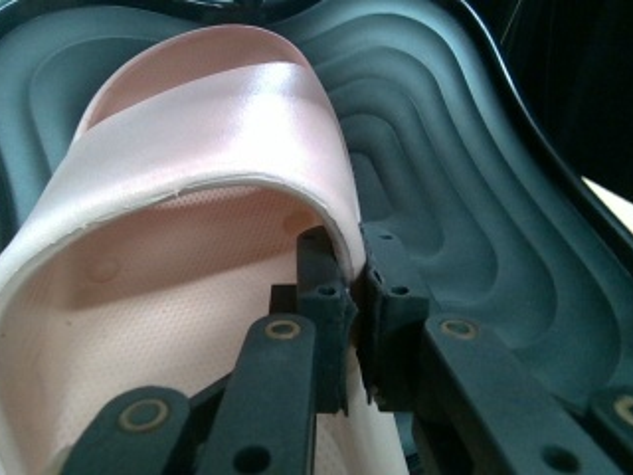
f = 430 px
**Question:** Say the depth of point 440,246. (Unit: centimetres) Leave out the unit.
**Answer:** 20.3

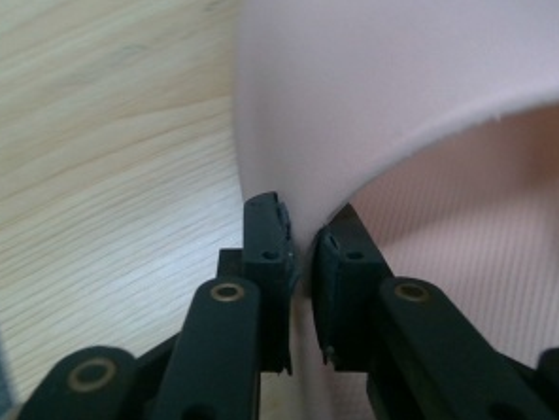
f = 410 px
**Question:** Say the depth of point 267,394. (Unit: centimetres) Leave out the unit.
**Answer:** 12.8

